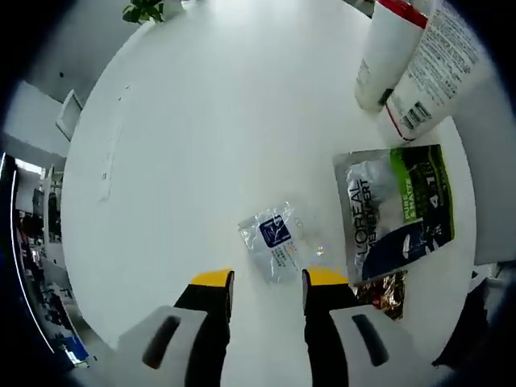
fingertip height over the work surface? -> 17 mm.
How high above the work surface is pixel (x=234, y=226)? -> 0 mm.
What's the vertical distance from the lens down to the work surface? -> 145 mm.
